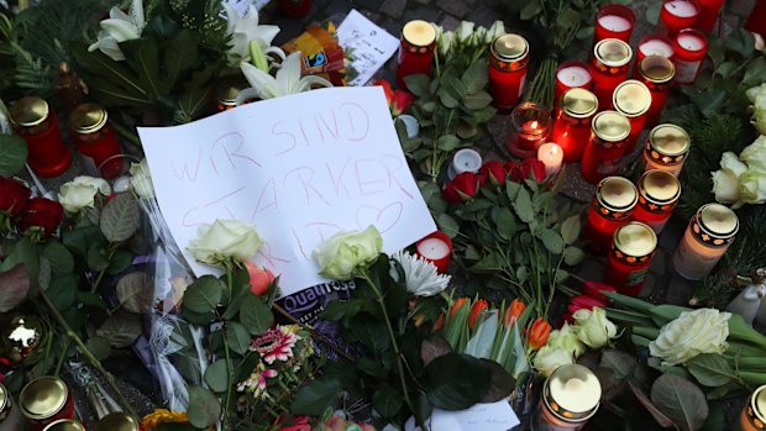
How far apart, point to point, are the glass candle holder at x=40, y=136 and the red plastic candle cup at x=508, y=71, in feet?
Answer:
1.9 feet
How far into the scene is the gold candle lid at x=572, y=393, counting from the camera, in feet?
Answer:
4.3 feet
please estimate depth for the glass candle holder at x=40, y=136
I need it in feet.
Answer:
5.2 feet
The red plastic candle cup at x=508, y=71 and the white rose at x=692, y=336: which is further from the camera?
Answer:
the red plastic candle cup
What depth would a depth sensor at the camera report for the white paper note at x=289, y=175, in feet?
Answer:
5.0 feet
